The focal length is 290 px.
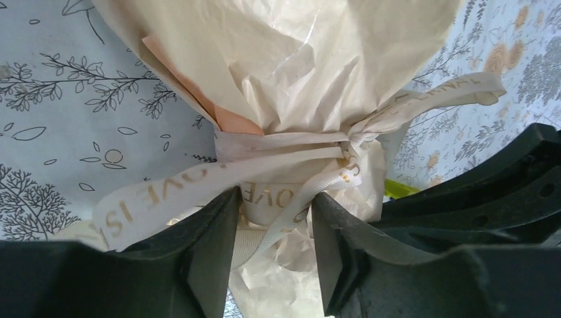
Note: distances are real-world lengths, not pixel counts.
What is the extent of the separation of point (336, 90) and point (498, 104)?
11.67 inches

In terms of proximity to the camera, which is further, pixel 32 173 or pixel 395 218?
pixel 395 218

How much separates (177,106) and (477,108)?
31.7 cm

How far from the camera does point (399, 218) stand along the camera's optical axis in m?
0.19

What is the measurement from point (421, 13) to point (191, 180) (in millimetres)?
144

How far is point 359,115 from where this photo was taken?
0.511ft

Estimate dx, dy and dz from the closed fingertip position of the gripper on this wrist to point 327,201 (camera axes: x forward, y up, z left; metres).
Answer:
(-0.028, 0.002, -0.021)

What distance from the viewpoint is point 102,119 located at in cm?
12.9

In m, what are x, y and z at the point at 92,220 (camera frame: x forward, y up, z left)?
(0.139, -0.029, 0.094)

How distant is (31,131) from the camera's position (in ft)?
0.39

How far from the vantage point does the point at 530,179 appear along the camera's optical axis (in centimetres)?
15.6

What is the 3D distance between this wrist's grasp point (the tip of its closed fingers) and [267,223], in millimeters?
16

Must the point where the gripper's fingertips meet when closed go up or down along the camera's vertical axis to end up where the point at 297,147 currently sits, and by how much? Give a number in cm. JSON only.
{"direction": "up", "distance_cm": 2.6}

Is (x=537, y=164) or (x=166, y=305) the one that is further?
(x=537, y=164)

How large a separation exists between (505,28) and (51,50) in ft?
1.22

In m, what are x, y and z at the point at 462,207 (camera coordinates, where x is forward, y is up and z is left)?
(0.183, -0.030, -0.117)

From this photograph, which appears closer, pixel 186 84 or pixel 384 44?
pixel 186 84

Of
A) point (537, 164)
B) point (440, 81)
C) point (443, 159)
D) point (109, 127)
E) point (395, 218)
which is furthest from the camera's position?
point (443, 159)

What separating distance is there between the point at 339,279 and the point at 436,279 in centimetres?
4.1

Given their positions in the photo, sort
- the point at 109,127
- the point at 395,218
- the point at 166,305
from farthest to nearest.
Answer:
the point at 395,218 → the point at 109,127 → the point at 166,305

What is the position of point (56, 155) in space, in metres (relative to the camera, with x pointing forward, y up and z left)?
(0.125, 0.003, 0.100)

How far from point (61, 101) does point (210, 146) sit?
70 millimetres

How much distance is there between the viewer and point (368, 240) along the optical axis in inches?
3.22

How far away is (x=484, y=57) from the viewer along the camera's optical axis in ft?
0.92

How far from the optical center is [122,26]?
11.3 cm

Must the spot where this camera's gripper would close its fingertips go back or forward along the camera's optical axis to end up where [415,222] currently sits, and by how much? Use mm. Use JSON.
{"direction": "forward", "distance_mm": 31}

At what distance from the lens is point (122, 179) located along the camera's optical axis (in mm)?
143
